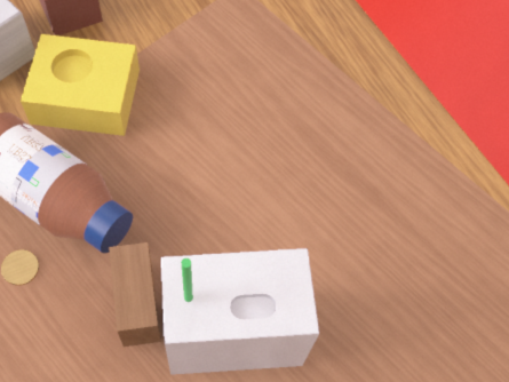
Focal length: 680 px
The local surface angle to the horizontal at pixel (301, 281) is 0 degrees.
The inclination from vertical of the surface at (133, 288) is 90 degrees.
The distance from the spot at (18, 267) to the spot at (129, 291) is 8 centimeters.
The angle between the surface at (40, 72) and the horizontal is 0 degrees.
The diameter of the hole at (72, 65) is 3 centimeters.
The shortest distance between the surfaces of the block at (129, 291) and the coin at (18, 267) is 5 centimeters.
